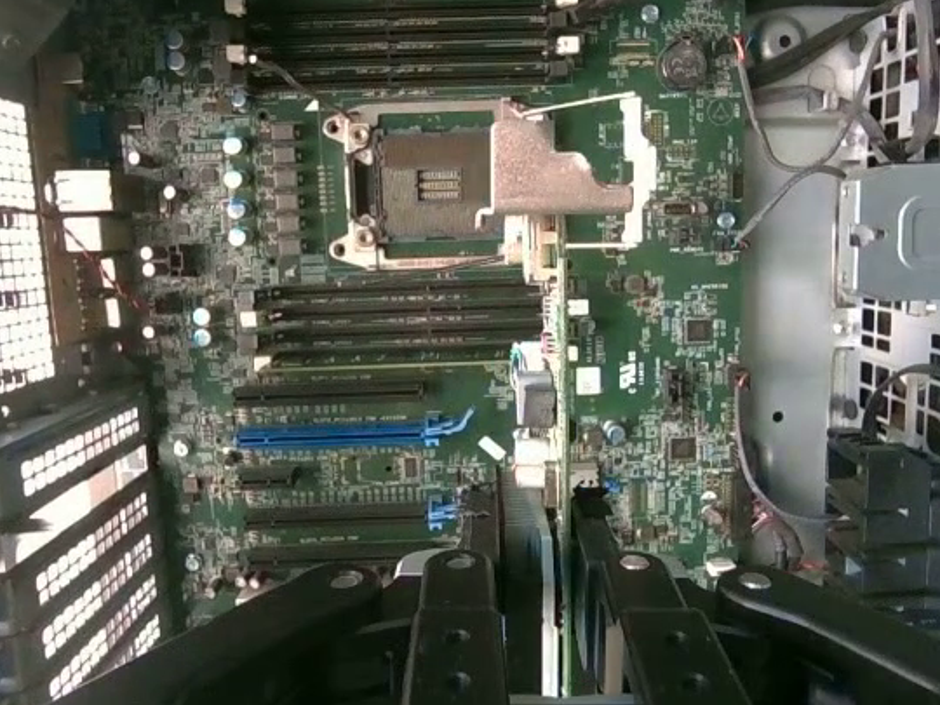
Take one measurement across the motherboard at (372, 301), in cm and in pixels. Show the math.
Physical size ≈ 30.2 cm
Edges: (86, 307), (739, 295)
Apparent size = sqrt((739 - 86)^2 + (307 - 295)^2) = 653 px
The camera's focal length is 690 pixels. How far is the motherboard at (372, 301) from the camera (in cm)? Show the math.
Distance = focal length * physical size / apparent size = 690 * 30.2 / 653 = 31.9 cm
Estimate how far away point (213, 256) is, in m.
0.320
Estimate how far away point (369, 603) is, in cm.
9.7
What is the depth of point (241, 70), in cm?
29.9
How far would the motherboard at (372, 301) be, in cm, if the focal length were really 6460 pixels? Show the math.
Distance = focal length * physical size / apparent size = 6460 * 30.2 / 653 = 298.8 cm
